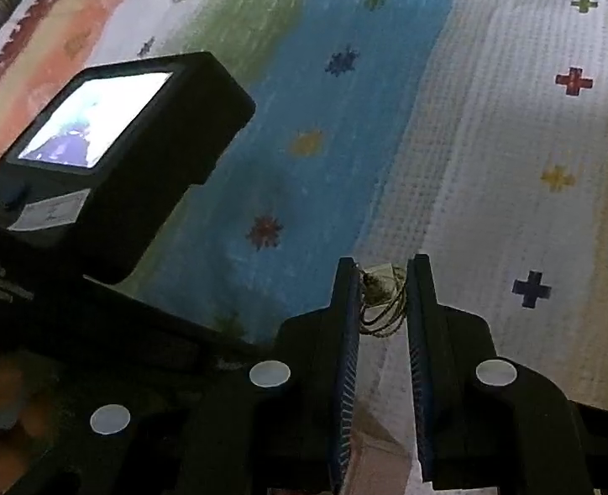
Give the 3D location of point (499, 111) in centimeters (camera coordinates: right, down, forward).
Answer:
(9.9, -6.8, 24.3)

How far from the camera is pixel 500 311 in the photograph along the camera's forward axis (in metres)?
0.209

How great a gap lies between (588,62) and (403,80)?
0.105m

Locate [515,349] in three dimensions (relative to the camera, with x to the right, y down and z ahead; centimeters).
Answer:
(8.5, 4.5, 20.0)

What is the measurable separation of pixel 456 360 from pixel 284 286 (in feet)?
0.583

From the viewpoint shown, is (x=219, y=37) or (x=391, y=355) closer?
(x=391, y=355)

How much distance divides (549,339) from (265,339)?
0.132 metres

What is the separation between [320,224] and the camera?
10.46 inches

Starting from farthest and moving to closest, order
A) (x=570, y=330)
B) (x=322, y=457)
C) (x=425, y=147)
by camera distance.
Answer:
1. (x=425, y=147)
2. (x=570, y=330)
3. (x=322, y=457)

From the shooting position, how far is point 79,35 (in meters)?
0.466

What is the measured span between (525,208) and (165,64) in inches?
6.52

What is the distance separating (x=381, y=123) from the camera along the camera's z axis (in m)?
0.273

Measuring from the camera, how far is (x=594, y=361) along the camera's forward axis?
0.599 feet

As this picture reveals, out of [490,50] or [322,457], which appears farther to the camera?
[490,50]

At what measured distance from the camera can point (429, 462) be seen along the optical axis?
0.073m

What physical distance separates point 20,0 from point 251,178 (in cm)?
59.0

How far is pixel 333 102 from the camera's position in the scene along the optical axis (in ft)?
0.962

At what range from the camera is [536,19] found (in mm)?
253

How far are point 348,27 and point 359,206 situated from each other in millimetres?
134

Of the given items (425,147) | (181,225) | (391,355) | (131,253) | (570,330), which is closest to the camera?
(131,253)

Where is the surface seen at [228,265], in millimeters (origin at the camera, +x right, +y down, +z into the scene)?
(-41, 10, 280)

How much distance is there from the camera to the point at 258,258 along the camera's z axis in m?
0.274
